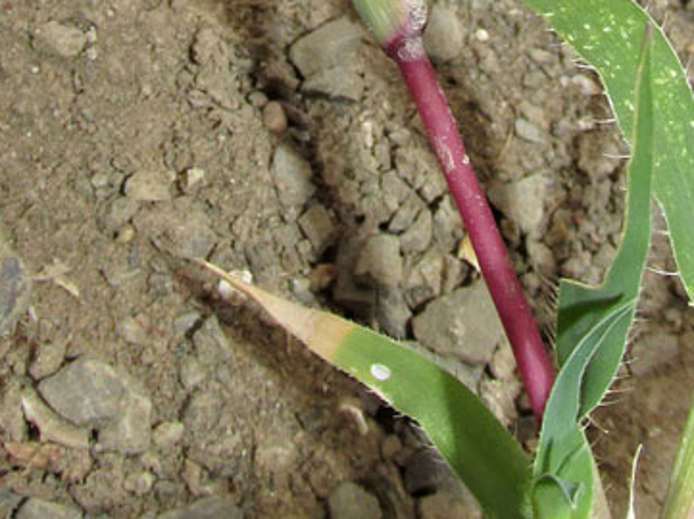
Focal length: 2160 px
* **the reddish-purple stem located at (477, 216) ↔ the spot at (83, 54) distance:** 54mm
* **the spot at (83, 54) or the reddish-purple stem located at (477, 216) nearer camera:** the reddish-purple stem located at (477, 216)
* **the spot at (343, 227) range from camera:** 218mm
* **depth of the spot at (220, 10):** 229mm
* **the spot at (293, 173) camera range:** 221mm
* **Distance (the spot at (220, 10), the spot at (293, 173)):** 20mm
